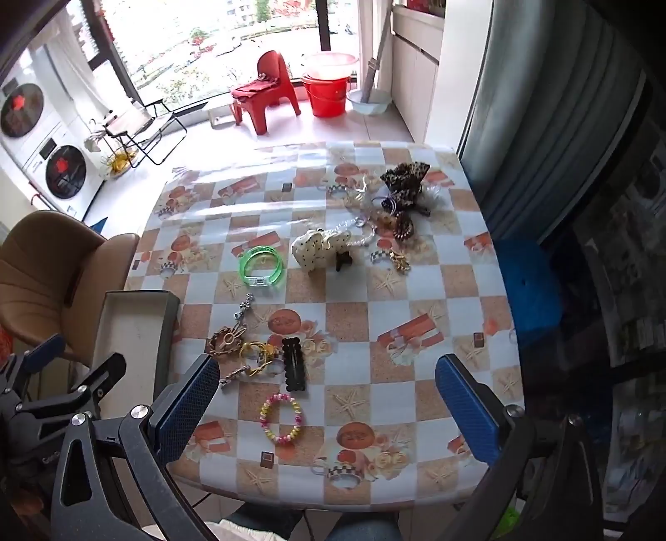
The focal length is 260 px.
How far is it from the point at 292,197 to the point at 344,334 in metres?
0.287

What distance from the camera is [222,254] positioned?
1.474 feet

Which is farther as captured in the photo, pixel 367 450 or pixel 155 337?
pixel 155 337

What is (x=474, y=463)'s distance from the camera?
27.1 cm

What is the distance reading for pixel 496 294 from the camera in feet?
1.245

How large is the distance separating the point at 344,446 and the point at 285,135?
169.8cm

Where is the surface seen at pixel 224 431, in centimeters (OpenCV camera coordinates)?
(-15.8, 22.9, 32.8)

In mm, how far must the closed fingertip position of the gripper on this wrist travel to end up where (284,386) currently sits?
259

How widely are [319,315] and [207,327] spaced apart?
19.1 cm

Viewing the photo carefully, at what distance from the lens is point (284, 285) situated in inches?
16.35

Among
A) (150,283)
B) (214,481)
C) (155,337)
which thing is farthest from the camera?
(150,283)

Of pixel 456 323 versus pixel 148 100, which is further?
pixel 148 100

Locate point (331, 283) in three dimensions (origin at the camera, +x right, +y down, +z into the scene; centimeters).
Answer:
(0.9, -0.1, 41.1)

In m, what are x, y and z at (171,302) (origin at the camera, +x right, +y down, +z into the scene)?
(-0.280, 0.034, 0.403)

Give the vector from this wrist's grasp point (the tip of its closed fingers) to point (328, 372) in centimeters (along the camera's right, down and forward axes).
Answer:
(0.1, 9.2, 22.8)

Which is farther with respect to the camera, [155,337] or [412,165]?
[412,165]

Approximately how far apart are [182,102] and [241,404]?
2476mm

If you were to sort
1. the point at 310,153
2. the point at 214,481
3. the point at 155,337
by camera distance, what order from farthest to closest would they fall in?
the point at 310,153, the point at 155,337, the point at 214,481

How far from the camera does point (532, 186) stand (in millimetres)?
531

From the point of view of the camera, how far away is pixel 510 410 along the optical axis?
63 mm

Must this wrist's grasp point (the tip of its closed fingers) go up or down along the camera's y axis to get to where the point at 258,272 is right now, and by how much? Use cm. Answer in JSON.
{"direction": "up", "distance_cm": 5.7}

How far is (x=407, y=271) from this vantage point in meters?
0.409

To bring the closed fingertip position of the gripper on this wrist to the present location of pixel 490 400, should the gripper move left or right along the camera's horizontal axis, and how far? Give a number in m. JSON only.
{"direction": "right", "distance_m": 0.057}

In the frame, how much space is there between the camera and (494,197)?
60.0 centimetres

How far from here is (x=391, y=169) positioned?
1.521 ft

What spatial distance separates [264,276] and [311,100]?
5.756 ft

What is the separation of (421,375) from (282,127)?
1.746m
